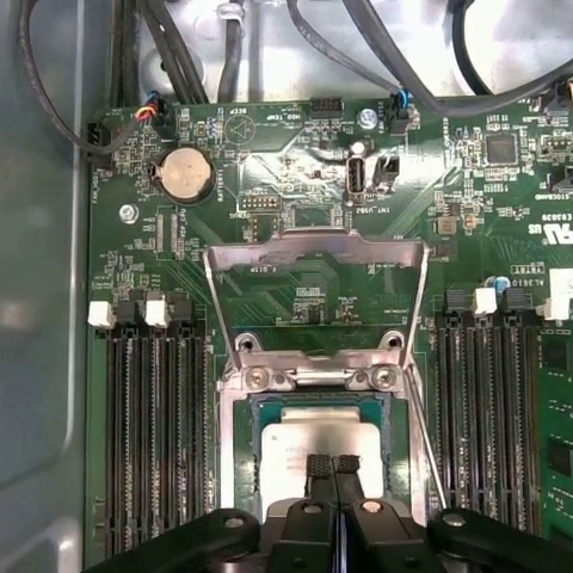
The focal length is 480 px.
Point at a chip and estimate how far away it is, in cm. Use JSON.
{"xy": [501, 143], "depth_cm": 18.3}
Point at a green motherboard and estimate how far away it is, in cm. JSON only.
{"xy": [538, 319], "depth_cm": 16.7}
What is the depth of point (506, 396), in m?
0.173
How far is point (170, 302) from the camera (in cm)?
18.2
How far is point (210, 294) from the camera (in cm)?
18.3
